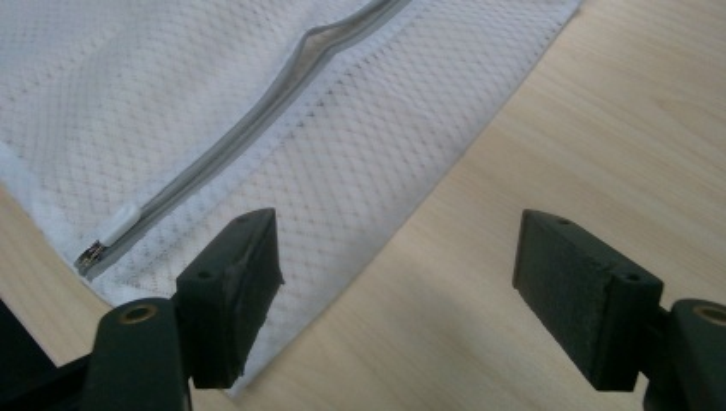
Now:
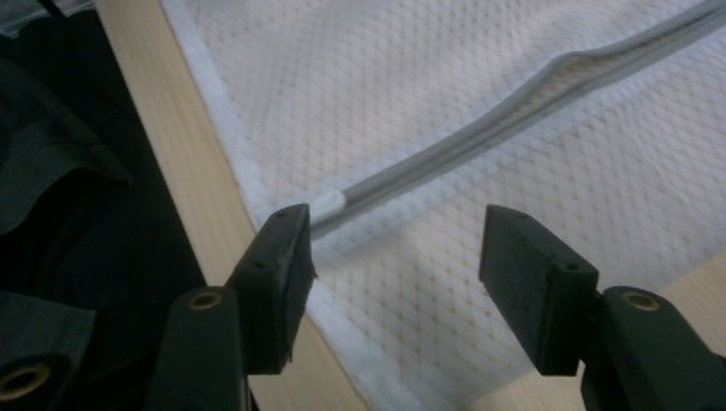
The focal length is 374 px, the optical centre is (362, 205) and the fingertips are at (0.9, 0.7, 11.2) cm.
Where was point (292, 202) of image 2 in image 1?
[99, 231]
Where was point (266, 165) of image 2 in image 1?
[66, 205]
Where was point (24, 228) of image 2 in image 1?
out of view
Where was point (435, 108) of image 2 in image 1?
[218, 108]
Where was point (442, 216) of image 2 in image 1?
[242, 196]
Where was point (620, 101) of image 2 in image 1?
[363, 56]
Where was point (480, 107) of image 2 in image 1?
[255, 95]
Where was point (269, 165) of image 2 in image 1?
[70, 204]
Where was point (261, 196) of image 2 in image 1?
[66, 234]
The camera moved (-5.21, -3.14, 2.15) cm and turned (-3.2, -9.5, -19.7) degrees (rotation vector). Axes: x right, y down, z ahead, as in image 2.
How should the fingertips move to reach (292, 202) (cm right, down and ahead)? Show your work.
In image 1: (99, 231)
Lens distortion: small
Corrected for the turn = (99, 231) rotated by (3.2, 9.5, 19.7) degrees = (190, 137)
Disparity in x = 190 - 292 = -102 px
Pixels from centre = 190 - 362 = -172 px
Depth = (focal length · move right - pixels from centre · move ahead) / disparity = (374 · (-5.21) - (-172) · 2.15) / (-102) = (-1948.54 - (-369.8)) / (-102) = -1578.74 / (-102) = 15.5 cm
Right of the camera = (x - centre x) · depth / focal length = (292 - 362) · 15.5 / 374 = -2.9 cm
Down from the camera = (y - centre y) · depth / focal length = (202 - 205) · 15.5 / 374 = -0.1 cm
Offset = (right, down, depth) - fingertips = (-2.9, -0.1, 15.5) - (0.9, 0.7, 11.2) = (-3.8, -0.8, 4.3) cm
If I closed now, would that point be between the fingertips? no
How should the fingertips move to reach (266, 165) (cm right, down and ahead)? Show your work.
In image 1: (66, 205)
Lens distortion: small
Corrected for the turn = (66, 205) rotated by (3.2, 9.5, 19.7) degrees = (171, 105)
Disparity in x = 171 - 266 = -95 px
Pixels from centre = 171 - 362 = -191 px
Depth = (focal length · move right - pixels from centre · move ahead) / disparity = (374 · (-5.21) - (-191) · 2.15) / (-95) = (-1948.54 - (-410.65)) / (-95) = -1537.89 / (-95) = 16.2 cm
Right of the camera = (x - centre x) · depth / focal length = (266 - 362) · 16.2 / 374 = -4.2 cm
Down from the camera = (y - centre y) · depth / focal length = (165 - 205) · 16.2 / 374 = -1.7 cm
Offset = (right, down, depth) - fingertips = (-4.2, -1.7, 16.2) - (0.9, 0.7, 11.2) = (-5.1, -2.4, 5.0) cm
If I closed now, would that point be between the fingertips? no
